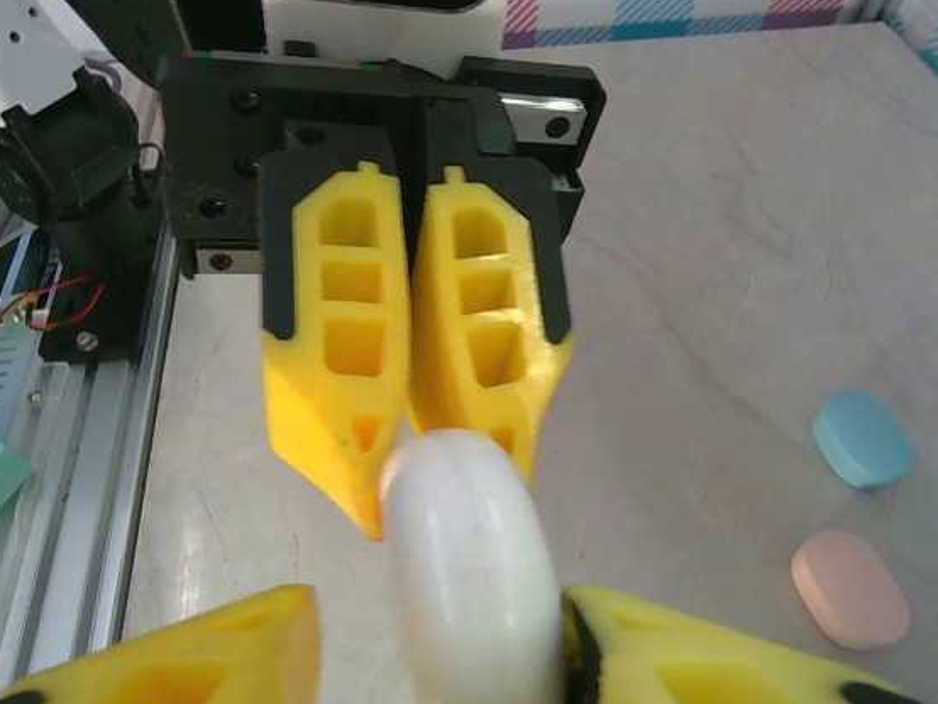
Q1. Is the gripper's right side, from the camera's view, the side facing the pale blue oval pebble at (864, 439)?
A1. yes

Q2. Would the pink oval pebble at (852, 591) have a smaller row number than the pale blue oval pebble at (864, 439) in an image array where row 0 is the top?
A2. no

